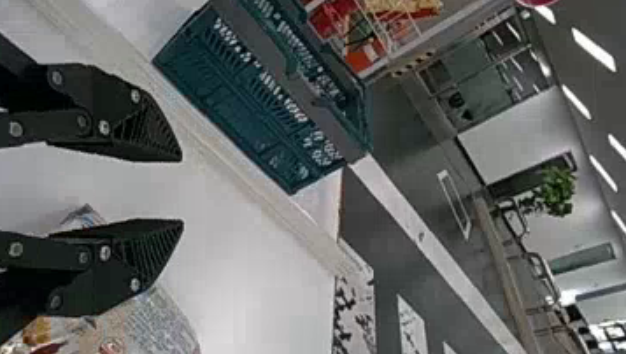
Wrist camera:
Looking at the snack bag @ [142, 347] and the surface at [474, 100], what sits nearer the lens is the snack bag @ [142, 347].
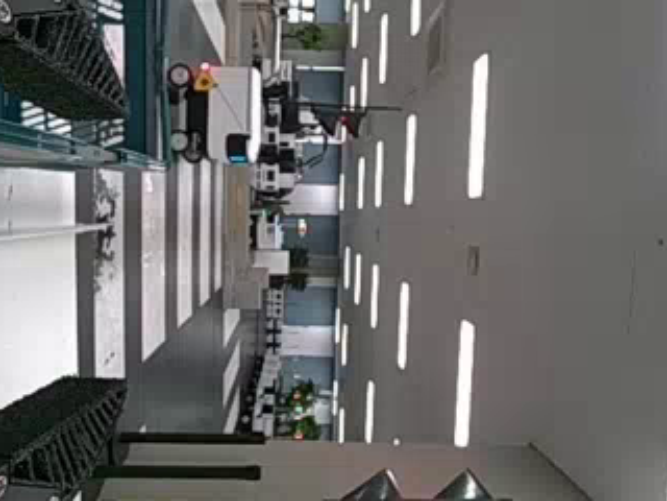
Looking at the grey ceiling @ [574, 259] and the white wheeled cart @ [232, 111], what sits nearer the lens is the grey ceiling.
